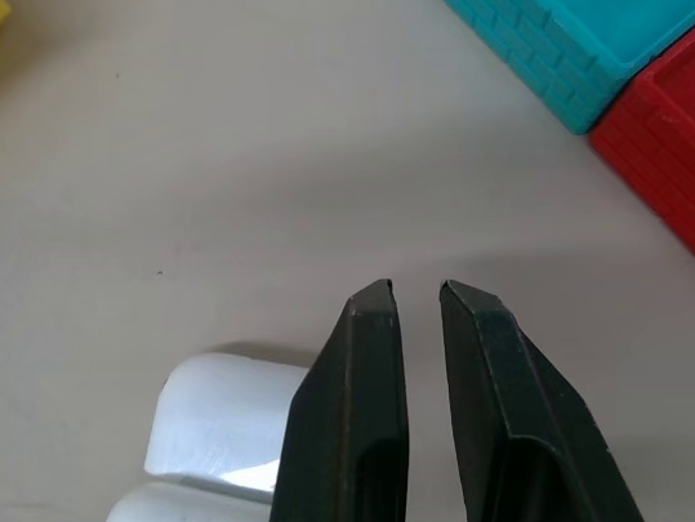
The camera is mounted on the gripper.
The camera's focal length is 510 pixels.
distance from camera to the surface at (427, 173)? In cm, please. 14.0 centimetres
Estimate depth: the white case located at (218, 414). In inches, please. 5.2 inches
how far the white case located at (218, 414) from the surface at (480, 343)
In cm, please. 8.4 centimetres
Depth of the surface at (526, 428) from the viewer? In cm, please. 6.0 centimetres
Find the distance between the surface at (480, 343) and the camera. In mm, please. 72 millimetres
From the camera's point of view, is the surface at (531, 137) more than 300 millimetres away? no
